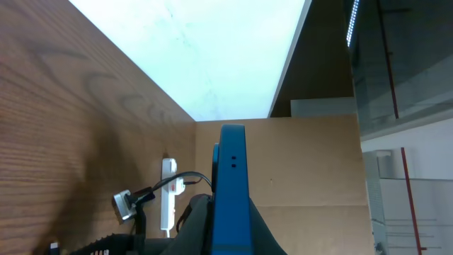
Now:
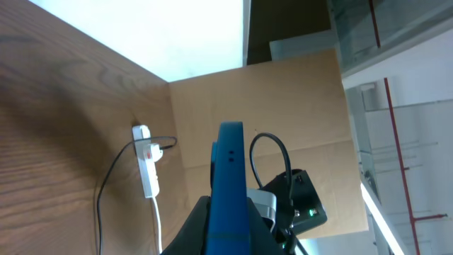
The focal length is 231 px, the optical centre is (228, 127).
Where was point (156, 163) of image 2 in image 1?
[176, 196]
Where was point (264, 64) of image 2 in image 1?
[287, 119]
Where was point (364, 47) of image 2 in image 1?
[382, 114]
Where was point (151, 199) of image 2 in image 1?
[165, 231]
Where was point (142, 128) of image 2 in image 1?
[171, 161]
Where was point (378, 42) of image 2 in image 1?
[396, 113]
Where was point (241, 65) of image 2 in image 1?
[265, 116]
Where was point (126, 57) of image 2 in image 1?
[169, 95]
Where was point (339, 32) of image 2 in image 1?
[358, 97]
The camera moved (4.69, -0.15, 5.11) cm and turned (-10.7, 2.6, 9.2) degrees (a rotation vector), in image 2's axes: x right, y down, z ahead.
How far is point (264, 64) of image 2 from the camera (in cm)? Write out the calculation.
In image 1: (287, 119)
Lens distortion: small
With the camera's turn undone = (287, 119) rotated by (10.7, -2.6, -9.2) degrees = (272, 67)
Disparity in x = 272 - 264 = 8 px, too small to triangulate
Depth by eye: about 101.4 cm
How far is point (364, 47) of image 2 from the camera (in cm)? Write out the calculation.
In image 1: (382, 114)
Lens distortion: small
With the camera's turn undone = (382, 114) rotated by (10.7, -2.6, -9.2) degrees = (365, 47)
Disparity in x = 365 - 364 = 1 px, too small to triangulate
Depth by eye: about 296.2 cm
